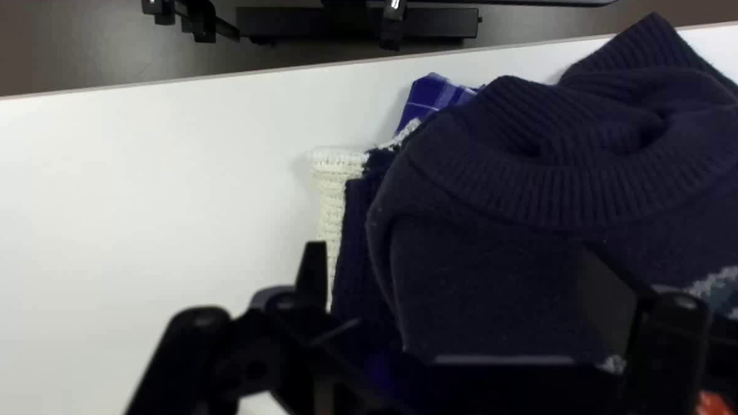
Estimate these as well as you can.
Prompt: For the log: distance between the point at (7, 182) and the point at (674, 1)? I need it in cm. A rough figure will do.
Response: approx. 135 centimeters

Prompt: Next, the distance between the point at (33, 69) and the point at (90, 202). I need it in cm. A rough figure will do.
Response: approx. 108 centimeters

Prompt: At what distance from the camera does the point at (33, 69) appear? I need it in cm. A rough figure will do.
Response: approx. 118 centimeters

